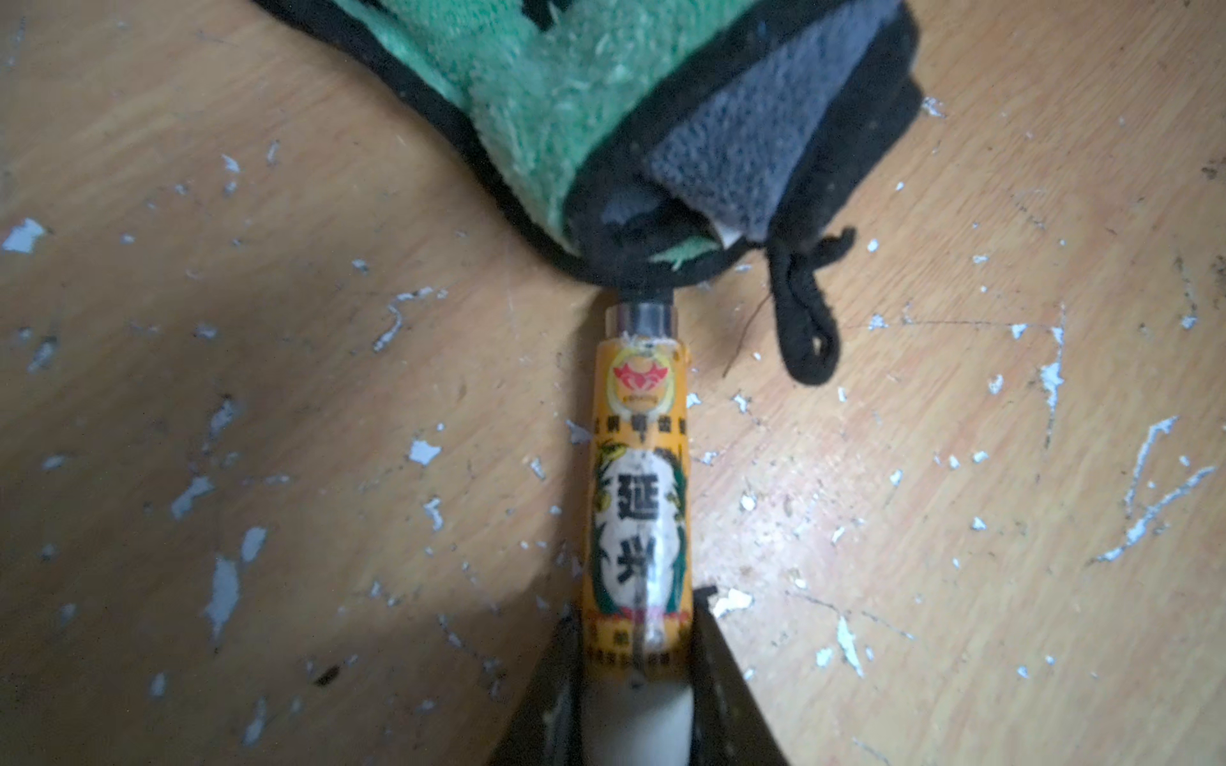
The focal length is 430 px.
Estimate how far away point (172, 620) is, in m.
0.09
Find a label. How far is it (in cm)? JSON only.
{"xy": [636, 581], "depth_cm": 7.9}
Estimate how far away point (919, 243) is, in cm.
12.7
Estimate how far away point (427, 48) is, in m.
0.10
